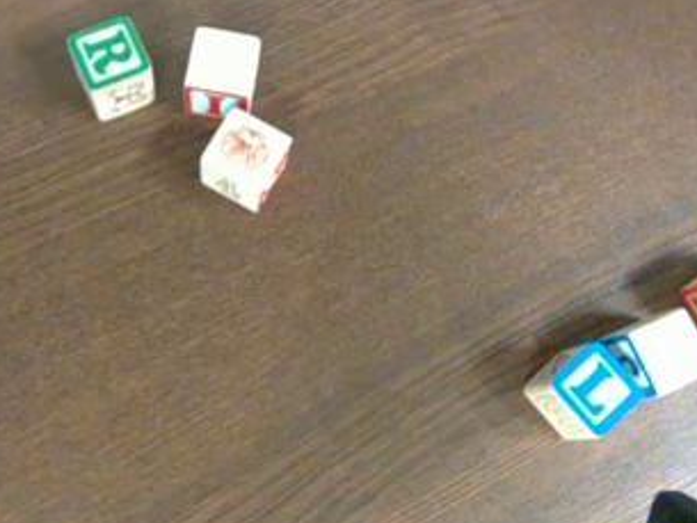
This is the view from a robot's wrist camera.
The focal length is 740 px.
Measured in 3D, the distance from the blue block located at (599, 387) to the surface at (314, 444) is 4.9 inches.
In this image, the depth of the surface at (206, 419) is roughly 12.5 inches.
The camera depth at the blue block located at (599, 387) is 12.6 inches.
The range from the camera to the surface at (394, 288) is 13.8 inches.
From the lens, the surface at (357, 142) is about 14.4 inches away.
